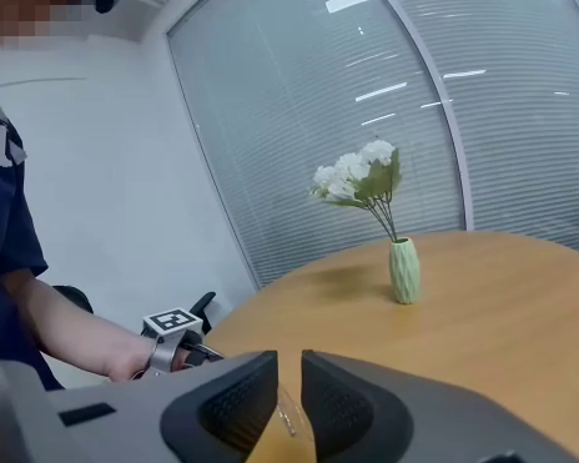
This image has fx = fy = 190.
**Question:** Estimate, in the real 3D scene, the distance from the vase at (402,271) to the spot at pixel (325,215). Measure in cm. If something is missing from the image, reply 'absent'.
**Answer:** About 54.4 centimeters

